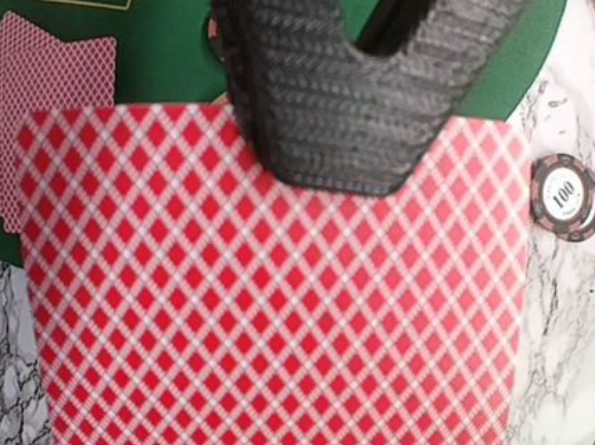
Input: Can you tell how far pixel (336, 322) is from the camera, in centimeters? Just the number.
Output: 5
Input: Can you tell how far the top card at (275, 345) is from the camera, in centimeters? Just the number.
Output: 5
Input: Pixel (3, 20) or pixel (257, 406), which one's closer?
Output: pixel (257, 406)
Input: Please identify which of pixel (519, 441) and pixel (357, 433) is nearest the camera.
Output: pixel (357, 433)
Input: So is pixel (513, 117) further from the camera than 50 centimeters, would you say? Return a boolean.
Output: False
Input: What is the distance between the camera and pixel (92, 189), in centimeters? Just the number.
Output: 5
